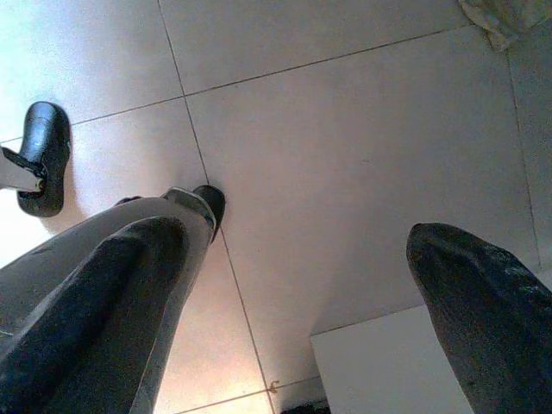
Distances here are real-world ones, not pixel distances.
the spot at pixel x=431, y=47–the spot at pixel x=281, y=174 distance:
352 millimetres
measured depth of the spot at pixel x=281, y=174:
642 millimetres
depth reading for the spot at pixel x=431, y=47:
622 millimetres
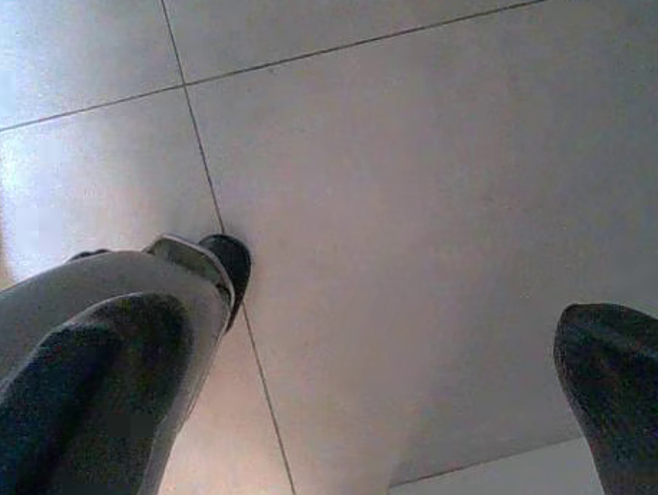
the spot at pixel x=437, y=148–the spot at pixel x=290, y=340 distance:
269 millimetres
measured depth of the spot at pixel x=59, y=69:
616 millimetres
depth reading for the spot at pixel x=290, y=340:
657 millimetres
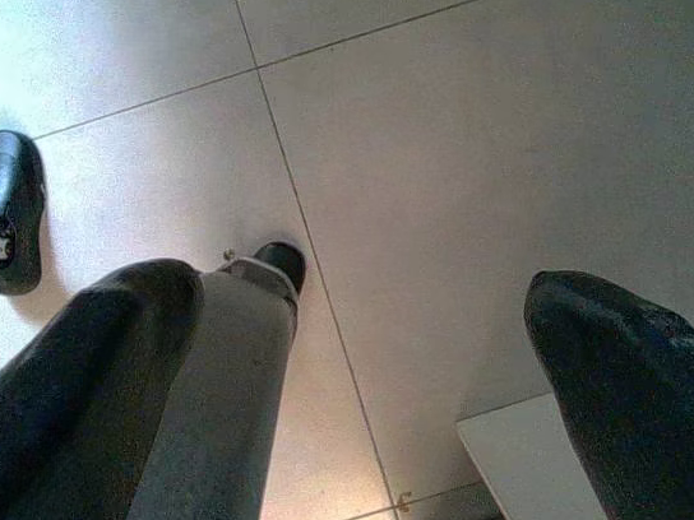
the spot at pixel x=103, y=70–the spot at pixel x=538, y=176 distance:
541 millimetres
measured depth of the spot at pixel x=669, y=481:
67 millimetres
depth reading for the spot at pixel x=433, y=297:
650 millimetres
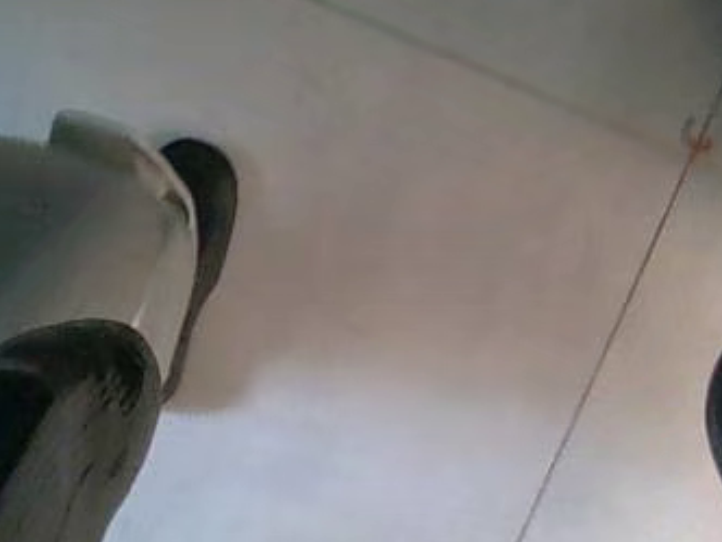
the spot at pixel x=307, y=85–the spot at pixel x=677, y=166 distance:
259 millimetres
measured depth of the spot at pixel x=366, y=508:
650 millimetres
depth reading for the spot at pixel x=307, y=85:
584 millimetres
